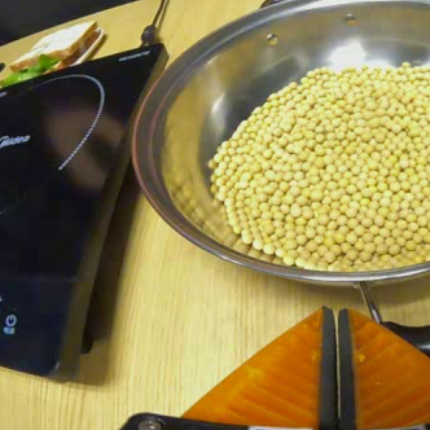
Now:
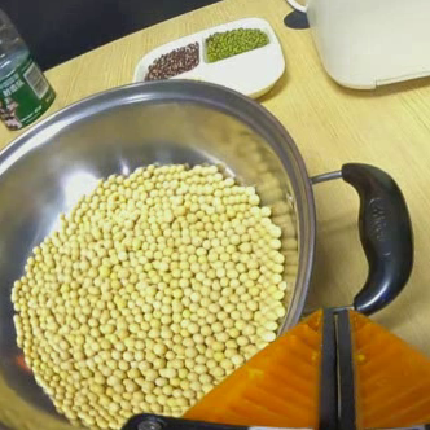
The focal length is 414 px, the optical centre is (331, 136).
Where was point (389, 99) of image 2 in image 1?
out of view
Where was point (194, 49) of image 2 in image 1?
out of view
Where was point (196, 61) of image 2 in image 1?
out of view
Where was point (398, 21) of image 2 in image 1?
out of view
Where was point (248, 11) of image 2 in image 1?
out of view
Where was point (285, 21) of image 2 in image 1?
out of view
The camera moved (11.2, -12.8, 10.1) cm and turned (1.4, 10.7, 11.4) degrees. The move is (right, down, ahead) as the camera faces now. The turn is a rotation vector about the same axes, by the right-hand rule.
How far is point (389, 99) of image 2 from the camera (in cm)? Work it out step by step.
In image 1: out of view, so can't triangulate
Depth by eye ≈ 31.7 cm
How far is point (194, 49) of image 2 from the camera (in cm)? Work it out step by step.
In image 1: out of view, so can't triangulate
Depth by eye ≈ 41.6 cm
